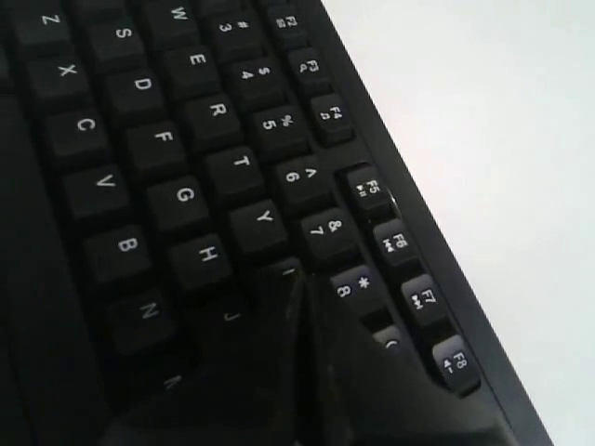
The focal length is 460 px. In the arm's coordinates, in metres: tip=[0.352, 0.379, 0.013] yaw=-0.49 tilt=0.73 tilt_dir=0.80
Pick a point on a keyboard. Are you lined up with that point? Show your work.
Keyboard: pixel (199, 150)
Spot straight below the gripper: (297, 334)
Gap right in the image ~ -0.030 m
Gap up in the image ~ 0.053 m
Image right, in the arm's axes = (cos(yaw), sin(yaw)) = (cos(-0.49), sin(-0.49)) = (0.882, -0.471)
Image up, in the arm's axes = (-sin(yaw), cos(yaw)) = (0.471, 0.882)
Move = gap right * image right + gap up * image up = -0.030 * (0.882, -0.471) + 0.053 * (0.471, 0.882) = (-0.001, 0.061) m
Goal = tip + move = (0.352, 0.379) + (-0.001, 0.061) = (0.351, 0.440) m
Length of the move = sqrt((-0.001)**2 + 0.061**2) = 0.061 m
Lined up (within 0.02 m)? 0.061 >= 0.02, so no
